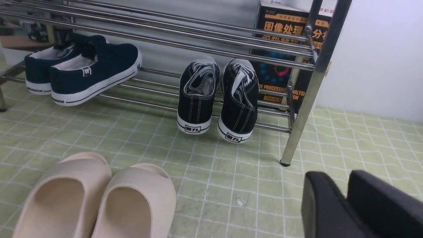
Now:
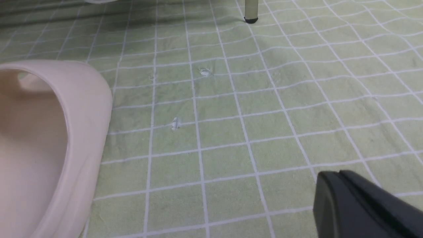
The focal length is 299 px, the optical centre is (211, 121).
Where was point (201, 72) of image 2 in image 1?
[238, 201]
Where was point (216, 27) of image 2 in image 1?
[258, 161]
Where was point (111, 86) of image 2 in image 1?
[176, 192]
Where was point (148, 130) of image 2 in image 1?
out of view
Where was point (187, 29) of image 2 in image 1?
[237, 156]
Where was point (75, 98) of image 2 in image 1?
[159, 213]
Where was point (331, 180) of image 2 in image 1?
on the gripper
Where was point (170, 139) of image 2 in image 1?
out of view
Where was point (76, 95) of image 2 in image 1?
[159, 210]
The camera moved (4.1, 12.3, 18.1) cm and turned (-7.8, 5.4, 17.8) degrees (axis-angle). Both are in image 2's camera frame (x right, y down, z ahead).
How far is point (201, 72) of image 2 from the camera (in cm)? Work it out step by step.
In image 1: (238, 201)
Lens distortion: small
Without the rotation = (238, 201) rotated by (7.8, -5.4, -17.8) degrees = (226, 152)
Disparity in y = 152 - 72 = 80 px
Pixels from centre = 152 - 121 = 31 px
Depth = (focal length * move down - pixels from centre * move ahead) / disparity = (299 * 12.3 - 31 * 18.1) / 80 = (3677.7 - 561.1) / 80 = 3116.6 / 80 = 39.0 cm
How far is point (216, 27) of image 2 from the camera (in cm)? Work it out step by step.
In image 1: (258, 161)
Lens distortion: small
Without the rotation = (258, 161) rotated by (7.8, -5.4, -17.8) degrees = (233, 109)
Disparity in y = 109 - 27 = 82 px
Pixels from centre = 109 - 121 = -12 px
Depth = (focal length * move down - pixels from centre * move ahead) / disparity = (299 * 12.3 - (-12) * 18.1) / 82 = (3677.7 - (-217.2)) / 82 = 3894.9 / 82 = 47.5 cm
